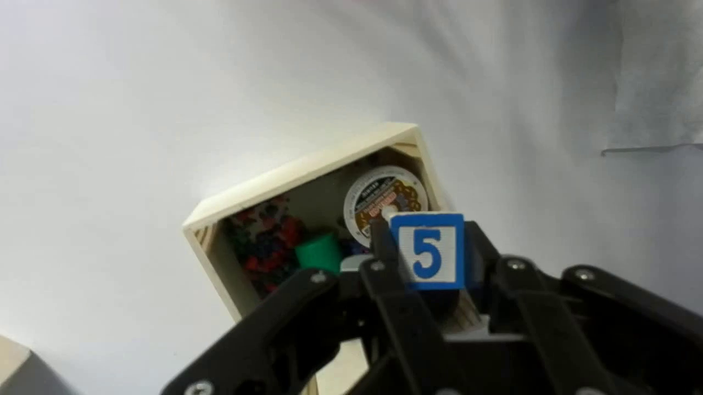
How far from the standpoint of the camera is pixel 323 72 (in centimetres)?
25.3

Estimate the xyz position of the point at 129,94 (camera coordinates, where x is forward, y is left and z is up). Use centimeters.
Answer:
(23.5, 13.1, 6.2)

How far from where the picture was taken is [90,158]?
0.783ft

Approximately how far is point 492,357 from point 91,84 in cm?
25.1

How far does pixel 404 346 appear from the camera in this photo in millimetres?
85

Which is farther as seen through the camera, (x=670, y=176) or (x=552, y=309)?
(x=670, y=176)

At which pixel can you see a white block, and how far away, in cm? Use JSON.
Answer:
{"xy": [427, 261], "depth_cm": 15.9}

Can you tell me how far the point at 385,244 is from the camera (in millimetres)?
145

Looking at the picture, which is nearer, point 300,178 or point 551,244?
point 300,178

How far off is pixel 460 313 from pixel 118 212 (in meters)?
0.219

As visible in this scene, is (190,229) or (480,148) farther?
(480,148)

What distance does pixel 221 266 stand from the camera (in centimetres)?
21.3

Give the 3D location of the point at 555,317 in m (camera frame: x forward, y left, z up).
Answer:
(0.095, -0.047, -0.028)

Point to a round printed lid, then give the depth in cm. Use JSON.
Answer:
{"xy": [393, 192], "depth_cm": 22.3}

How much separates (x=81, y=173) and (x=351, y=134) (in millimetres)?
164

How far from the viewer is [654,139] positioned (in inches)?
12.05

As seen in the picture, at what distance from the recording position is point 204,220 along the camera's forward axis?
19.8 centimetres

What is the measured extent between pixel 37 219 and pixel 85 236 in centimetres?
2.7

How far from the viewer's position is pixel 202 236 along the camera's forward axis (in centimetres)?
19.6
